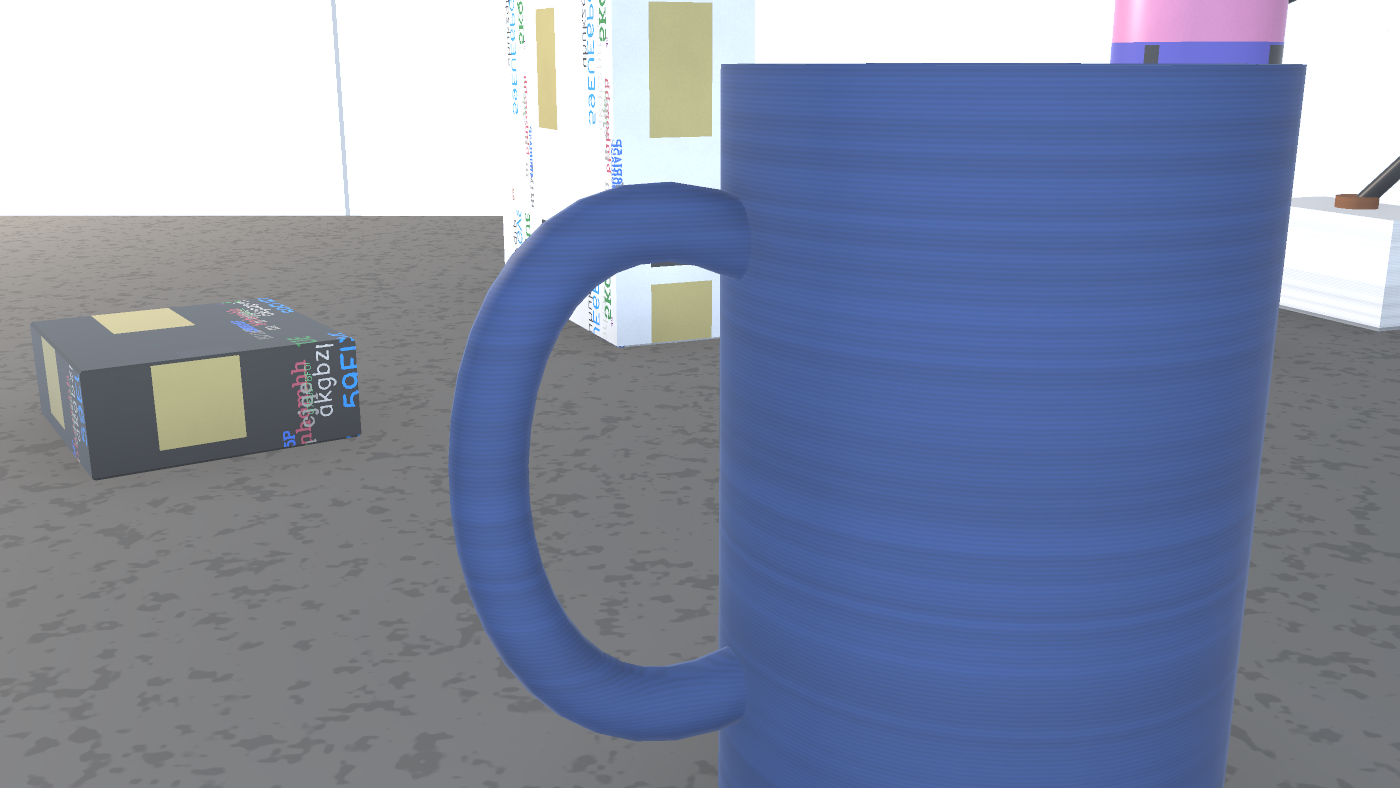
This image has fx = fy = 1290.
Estimate the distance between the camera and the mug @ column 934, row 422. In millimetres, please.
=> 143 millimeters
What's the range from the camera to the box @ column 193, row 384, in millimetres?
=> 353 millimeters
Estimate the real-world distance between the point at column 1319, row 147 and the point at column 709, row 56. In millimetres, please.
=> 3723 millimeters
What is the distance between the camera and the point at column 709, row 56, in millimetres?
=> 490 millimeters
Between the mug @ column 934, row 422 and the box @ column 193, row 384, how far is it, in millimetres?
=> 268 millimeters
Guess how far the point at column 1319, row 147 is from the lens. In millimetres, please.
=> 3708 millimeters
In terms of depth, which comes first from the camera: the point at column 917, row 46 or the point at column 1182, row 50?
=> the point at column 1182, row 50
